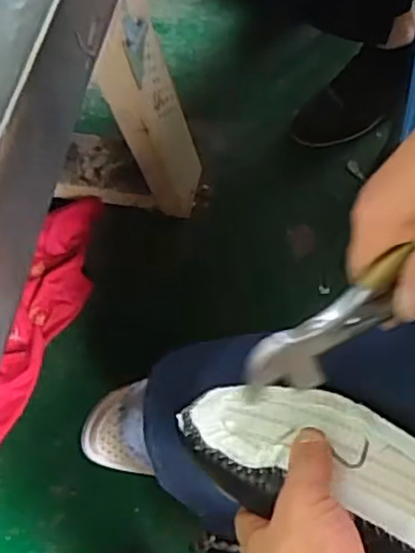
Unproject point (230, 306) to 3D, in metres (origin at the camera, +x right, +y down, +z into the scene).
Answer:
(0.041, 0.051, 1.119)

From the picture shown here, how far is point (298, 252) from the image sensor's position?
3.635 ft

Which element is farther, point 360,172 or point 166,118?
point 360,172

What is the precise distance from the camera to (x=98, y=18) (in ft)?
1.458

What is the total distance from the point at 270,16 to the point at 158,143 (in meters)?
0.506

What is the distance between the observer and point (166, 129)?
95.1 centimetres

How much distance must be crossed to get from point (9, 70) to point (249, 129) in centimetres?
82.1

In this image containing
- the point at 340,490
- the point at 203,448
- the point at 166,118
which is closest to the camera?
the point at 340,490

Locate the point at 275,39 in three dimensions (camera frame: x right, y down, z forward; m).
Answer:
(0.133, -0.453, 1.285)

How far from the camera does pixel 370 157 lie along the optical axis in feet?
3.679

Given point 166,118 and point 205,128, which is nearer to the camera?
point 166,118

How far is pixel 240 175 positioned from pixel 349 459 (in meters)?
0.788

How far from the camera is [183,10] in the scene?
4.467ft

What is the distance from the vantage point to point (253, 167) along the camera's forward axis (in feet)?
3.693

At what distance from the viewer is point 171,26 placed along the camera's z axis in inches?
52.73

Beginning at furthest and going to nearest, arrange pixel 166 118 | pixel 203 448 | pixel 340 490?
pixel 166 118
pixel 203 448
pixel 340 490

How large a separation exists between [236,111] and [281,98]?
3.31 inches

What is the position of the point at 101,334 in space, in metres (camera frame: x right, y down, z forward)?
(-0.164, 0.092, 1.102)

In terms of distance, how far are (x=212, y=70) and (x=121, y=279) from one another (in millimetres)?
441

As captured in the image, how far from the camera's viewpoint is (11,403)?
1085 mm

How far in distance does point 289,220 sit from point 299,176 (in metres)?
0.075

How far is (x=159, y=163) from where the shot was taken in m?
0.989
